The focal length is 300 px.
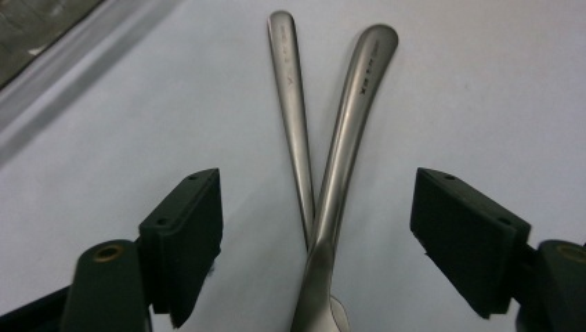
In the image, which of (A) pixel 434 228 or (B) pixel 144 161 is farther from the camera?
(B) pixel 144 161

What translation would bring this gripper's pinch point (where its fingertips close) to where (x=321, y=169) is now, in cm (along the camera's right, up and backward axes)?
(0.3, 0.6, -2.5)

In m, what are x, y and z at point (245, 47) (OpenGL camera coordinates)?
(-0.023, 0.057, -0.144)

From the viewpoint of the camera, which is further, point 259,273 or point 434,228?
point 259,273

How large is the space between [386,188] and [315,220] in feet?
0.119

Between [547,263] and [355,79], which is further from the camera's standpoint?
[355,79]

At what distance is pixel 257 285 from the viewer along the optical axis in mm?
131

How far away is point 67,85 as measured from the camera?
13.8 centimetres

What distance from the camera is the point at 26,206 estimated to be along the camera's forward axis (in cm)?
13.1

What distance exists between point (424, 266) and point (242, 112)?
0.109 meters

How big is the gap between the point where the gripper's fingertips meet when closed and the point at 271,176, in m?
0.031

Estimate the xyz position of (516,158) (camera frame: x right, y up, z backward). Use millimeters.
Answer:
(107, 4, -143)

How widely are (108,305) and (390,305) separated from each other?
4.61 inches

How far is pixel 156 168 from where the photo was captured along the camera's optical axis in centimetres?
13.5

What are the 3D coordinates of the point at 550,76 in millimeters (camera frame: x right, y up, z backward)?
(128, 45, -148)

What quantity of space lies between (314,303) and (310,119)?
81mm

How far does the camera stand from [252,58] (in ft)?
0.471

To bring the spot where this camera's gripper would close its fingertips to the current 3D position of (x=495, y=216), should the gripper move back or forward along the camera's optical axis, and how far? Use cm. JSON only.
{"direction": "back", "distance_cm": 4.6}

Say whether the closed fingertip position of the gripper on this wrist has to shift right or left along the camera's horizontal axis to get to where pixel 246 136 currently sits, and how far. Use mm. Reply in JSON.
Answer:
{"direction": "left", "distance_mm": 31}

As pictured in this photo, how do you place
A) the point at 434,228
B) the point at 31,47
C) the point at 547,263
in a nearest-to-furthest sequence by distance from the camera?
the point at 547,263 < the point at 434,228 < the point at 31,47

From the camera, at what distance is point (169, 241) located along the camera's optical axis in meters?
0.063

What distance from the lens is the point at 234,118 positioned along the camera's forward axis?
140 mm

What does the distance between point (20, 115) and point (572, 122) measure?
26.2 centimetres

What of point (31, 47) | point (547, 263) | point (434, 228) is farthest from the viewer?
point (31, 47)

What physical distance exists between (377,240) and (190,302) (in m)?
0.090

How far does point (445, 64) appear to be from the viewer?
0.482 feet

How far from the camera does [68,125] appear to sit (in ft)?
0.447
